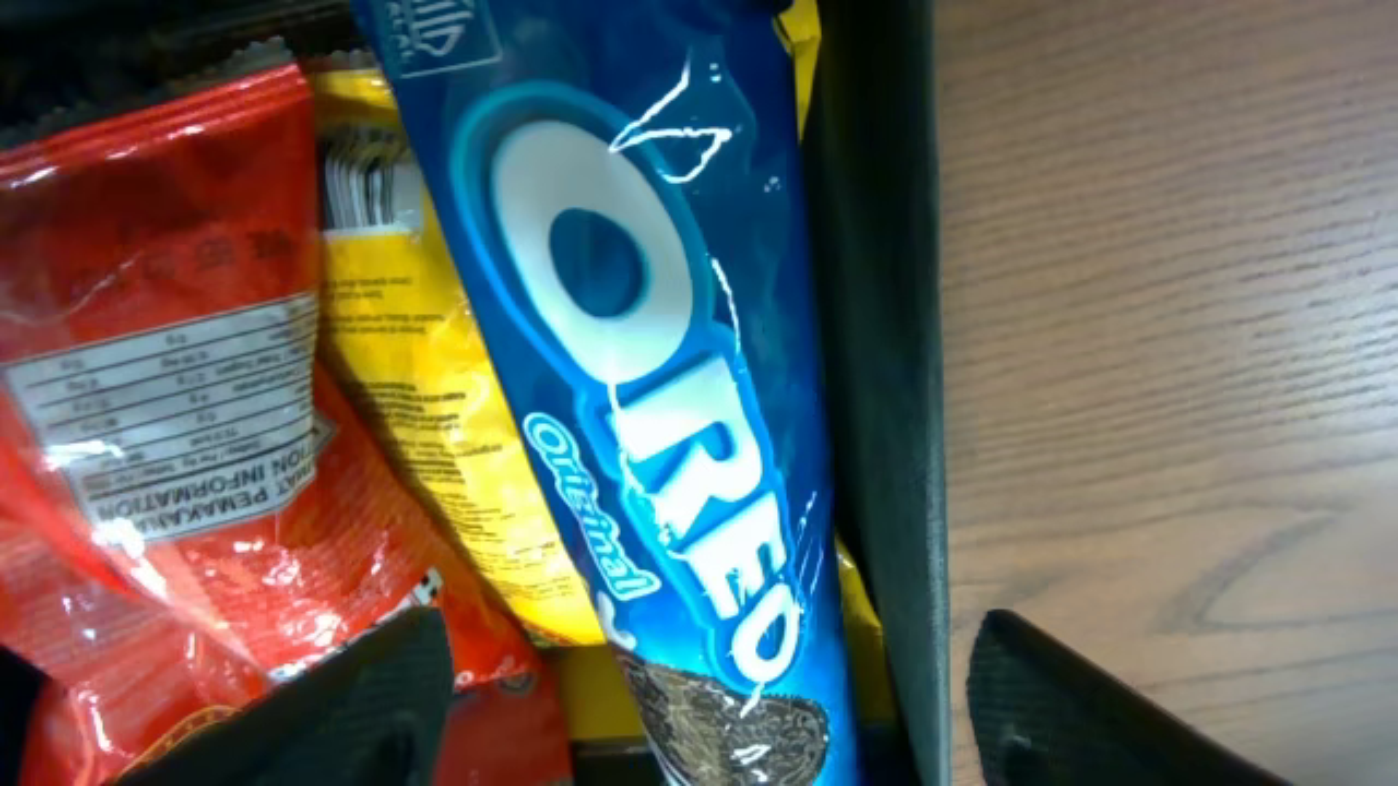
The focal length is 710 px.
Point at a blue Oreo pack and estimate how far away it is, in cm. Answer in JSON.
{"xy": [599, 110], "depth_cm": 7.0}
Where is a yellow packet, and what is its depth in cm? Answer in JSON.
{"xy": [400, 337], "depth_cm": 12.1}
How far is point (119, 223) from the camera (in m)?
0.102
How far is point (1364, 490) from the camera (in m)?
0.211
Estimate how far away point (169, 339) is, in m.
0.103
